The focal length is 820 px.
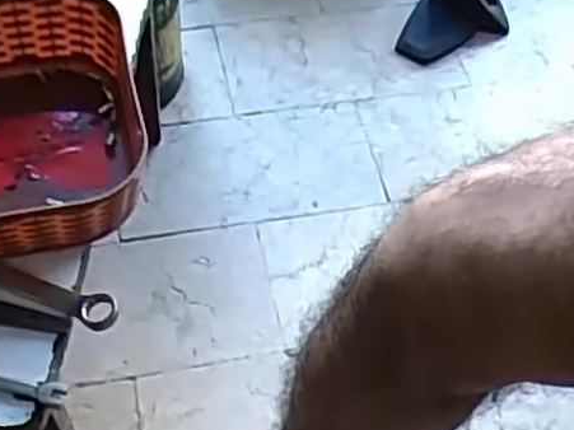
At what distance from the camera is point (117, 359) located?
2.603 ft

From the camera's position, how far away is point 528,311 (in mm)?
311

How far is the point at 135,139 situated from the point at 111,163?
0.027m

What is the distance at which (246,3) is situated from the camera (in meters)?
1.080

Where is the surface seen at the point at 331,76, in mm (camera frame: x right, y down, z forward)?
(54, -169, 1008)

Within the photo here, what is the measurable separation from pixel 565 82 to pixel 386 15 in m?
0.243

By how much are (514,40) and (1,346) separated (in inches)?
31.31

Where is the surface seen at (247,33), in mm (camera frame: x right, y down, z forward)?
(-51, -232, 1049)

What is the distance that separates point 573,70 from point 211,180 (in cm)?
49.1

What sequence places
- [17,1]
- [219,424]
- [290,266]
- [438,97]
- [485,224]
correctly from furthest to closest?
[438,97]
[290,266]
[219,424]
[17,1]
[485,224]

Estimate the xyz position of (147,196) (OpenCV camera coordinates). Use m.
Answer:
(-0.154, -0.020, 0.896)

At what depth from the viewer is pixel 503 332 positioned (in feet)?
1.049

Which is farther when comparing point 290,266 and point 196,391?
point 290,266

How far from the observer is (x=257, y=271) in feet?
2.855

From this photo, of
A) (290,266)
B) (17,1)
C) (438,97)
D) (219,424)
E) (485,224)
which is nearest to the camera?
(485,224)

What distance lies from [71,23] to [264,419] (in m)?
0.404

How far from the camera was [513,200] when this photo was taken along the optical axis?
329 millimetres

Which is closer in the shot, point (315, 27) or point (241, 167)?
point (241, 167)

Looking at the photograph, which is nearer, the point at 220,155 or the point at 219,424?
the point at 219,424

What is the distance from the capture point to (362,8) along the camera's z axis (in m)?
1.077

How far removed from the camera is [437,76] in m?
1.036

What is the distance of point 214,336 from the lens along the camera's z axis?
81.8 cm

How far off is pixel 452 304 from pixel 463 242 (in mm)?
25
